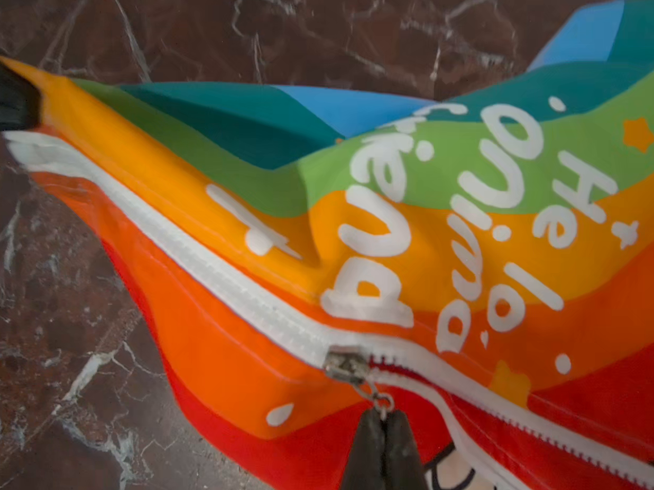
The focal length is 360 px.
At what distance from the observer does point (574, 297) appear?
0.150 m

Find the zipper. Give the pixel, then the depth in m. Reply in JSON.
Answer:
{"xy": [213, 265], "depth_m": 0.111}

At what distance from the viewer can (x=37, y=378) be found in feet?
0.972

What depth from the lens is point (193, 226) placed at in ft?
0.363

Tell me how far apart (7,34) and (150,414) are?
0.388 meters

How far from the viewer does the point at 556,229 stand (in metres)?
0.139

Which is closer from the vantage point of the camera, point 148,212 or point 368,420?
point 368,420

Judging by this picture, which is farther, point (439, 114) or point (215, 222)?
point (439, 114)

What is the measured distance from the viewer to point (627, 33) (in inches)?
7.18

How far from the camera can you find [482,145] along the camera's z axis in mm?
131

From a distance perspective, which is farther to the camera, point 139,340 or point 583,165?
point 139,340

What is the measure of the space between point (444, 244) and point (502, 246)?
3.2 centimetres

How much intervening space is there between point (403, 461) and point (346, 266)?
51 mm

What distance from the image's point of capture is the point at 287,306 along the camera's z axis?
105mm

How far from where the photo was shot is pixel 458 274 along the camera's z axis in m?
0.125

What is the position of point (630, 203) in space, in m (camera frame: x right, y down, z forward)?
(0.141, -0.018, 0.147)

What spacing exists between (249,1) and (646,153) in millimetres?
342

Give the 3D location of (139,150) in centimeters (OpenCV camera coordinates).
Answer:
(-5.7, -2.8, 11.9)

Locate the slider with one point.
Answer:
[345,364]
